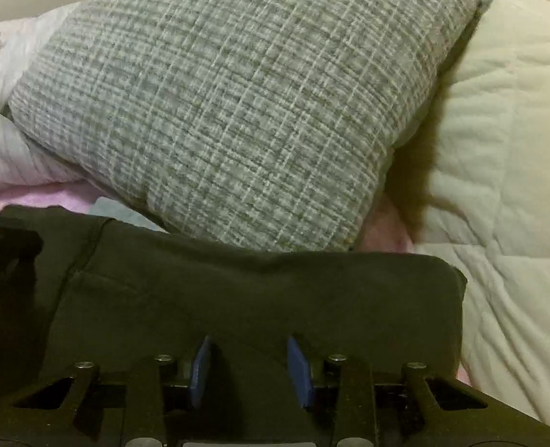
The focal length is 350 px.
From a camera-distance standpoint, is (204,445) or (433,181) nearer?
(204,445)

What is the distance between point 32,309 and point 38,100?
223mm

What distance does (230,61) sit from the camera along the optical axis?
0.685ft

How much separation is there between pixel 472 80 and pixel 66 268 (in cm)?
29.4

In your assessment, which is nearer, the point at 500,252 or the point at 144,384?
the point at 144,384

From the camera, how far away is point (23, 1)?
1086mm

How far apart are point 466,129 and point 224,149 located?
17.0 centimetres

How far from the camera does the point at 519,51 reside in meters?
0.186

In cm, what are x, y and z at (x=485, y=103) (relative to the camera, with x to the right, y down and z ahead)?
(15.0, -8.7, 21.3)

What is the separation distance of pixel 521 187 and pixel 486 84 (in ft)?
0.276

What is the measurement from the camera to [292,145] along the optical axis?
0.692ft

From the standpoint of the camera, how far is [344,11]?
0.199 meters

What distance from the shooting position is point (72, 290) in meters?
0.156

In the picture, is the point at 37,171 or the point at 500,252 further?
the point at 37,171

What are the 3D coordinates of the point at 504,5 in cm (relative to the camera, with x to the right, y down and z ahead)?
(18.2, -17.4, 19.8)

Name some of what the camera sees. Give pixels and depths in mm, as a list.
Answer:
- cream quilt (529, 174): 178 mm
- grey pillow (245, 88): 210 mm

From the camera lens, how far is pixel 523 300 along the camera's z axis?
0.166 m

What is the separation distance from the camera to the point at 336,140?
212 millimetres
